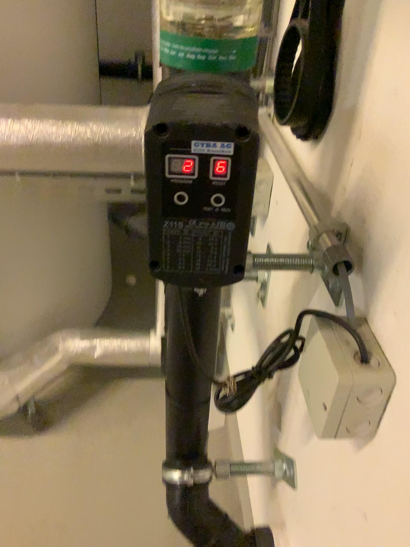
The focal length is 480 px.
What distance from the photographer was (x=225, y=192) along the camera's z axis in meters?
0.31

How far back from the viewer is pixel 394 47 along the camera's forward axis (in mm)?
384

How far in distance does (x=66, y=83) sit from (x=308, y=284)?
88 cm

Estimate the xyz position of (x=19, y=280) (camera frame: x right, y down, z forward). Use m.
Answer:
(-0.48, 0.02, 1.24)

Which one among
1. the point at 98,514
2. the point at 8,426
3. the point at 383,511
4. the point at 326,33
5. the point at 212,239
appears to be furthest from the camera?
the point at 8,426

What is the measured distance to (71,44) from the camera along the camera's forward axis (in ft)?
3.71

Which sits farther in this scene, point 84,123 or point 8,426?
point 8,426

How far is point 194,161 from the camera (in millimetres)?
299

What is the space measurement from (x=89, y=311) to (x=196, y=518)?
0.97m

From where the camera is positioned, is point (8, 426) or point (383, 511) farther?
point (8, 426)

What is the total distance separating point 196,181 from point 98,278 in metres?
1.34

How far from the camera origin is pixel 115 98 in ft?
5.66

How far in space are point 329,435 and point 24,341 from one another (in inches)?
43.2

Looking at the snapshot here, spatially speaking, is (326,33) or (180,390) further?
(180,390)

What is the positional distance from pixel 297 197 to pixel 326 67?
0.55 feet

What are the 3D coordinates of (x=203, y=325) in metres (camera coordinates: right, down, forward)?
(0.00, 0.06, 0.55)

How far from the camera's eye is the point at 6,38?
97 cm

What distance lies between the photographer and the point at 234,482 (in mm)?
1084

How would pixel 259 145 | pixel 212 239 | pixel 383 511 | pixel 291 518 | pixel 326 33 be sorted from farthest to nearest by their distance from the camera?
pixel 259 145 → pixel 291 518 → pixel 326 33 → pixel 383 511 → pixel 212 239

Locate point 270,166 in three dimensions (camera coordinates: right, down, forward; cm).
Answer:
(11, -18, 81)

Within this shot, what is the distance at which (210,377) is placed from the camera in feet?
1.84

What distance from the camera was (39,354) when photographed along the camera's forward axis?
123 cm

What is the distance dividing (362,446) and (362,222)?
201mm
